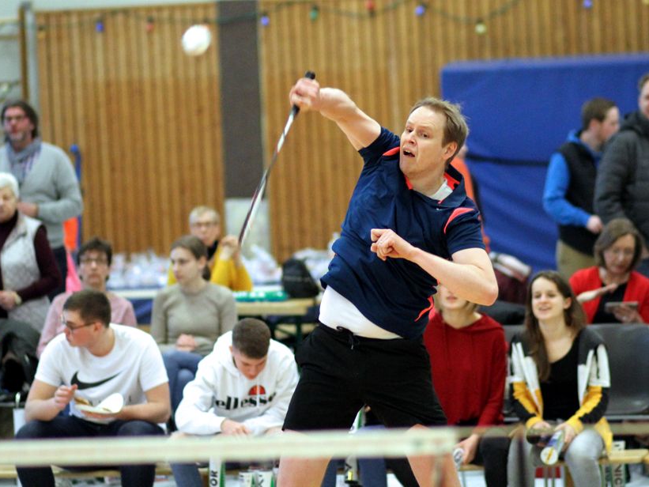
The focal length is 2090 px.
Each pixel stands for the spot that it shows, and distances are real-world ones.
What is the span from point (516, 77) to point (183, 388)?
31.1 feet

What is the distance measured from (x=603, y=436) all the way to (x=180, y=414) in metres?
2.00

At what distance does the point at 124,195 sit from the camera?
2303 centimetres

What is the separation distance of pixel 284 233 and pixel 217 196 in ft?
2.81

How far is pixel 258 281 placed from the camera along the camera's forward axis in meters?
17.4

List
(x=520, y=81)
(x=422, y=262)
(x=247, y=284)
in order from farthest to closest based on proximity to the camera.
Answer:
(x=520, y=81) > (x=247, y=284) > (x=422, y=262)

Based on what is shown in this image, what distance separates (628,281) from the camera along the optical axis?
1194 cm

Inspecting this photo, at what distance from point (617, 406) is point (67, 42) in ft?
42.7

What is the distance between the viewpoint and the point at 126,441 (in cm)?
398

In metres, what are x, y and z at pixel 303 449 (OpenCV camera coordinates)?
(-0.04, 0.38, 3.84)

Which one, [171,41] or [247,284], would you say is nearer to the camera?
[247,284]

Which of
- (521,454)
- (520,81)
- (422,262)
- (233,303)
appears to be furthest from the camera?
(520,81)

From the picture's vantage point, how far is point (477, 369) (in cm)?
1035

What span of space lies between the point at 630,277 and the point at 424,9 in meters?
10.5

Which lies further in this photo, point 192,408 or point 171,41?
point 171,41

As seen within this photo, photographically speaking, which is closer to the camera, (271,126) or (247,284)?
(247,284)

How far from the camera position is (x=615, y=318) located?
11757 mm

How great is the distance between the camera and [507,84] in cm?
1970

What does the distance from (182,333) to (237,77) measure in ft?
35.9

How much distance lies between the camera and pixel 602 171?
13.0 metres

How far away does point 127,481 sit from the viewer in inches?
376

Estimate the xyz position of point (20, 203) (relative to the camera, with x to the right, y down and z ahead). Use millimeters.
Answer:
(-1888, -248, 12985)

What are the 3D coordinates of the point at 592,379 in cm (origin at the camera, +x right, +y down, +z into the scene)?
(130, 66, 1010)
